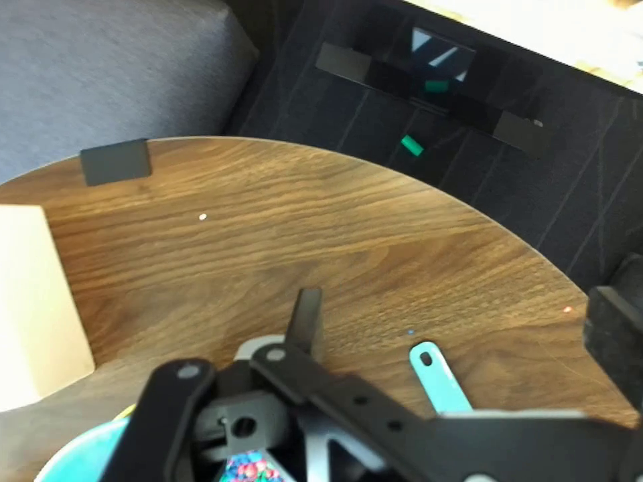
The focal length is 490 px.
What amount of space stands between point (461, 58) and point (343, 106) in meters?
0.639

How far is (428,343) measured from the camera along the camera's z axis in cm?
35.6

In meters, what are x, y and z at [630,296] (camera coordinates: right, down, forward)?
(0.726, 0.130, 1.096)

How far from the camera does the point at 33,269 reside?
14.43 inches

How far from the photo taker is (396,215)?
35.6 cm

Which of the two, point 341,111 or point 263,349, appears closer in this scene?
point 263,349

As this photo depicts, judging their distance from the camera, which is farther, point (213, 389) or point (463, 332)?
point (463, 332)

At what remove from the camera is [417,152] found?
1380 mm

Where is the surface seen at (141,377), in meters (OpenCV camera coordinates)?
(-0.139, 0.107, 0.396)

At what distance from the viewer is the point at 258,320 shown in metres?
0.379

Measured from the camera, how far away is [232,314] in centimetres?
38.2

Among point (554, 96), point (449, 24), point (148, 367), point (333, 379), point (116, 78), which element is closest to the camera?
point (333, 379)

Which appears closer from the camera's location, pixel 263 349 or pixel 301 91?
pixel 263 349

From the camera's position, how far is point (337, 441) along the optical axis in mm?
91

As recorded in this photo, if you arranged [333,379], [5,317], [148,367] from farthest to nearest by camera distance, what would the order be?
[148,367], [5,317], [333,379]

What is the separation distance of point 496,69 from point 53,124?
1.089 metres

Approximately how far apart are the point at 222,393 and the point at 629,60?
2.131 feet

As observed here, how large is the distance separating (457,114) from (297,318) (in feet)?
4.190

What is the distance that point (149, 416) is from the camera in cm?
9.5

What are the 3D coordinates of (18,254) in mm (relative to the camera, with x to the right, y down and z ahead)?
(-206, 10, 357)

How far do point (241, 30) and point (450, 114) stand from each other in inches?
22.47

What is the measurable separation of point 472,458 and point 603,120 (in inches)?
57.38

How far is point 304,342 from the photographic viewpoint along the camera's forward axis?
126mm
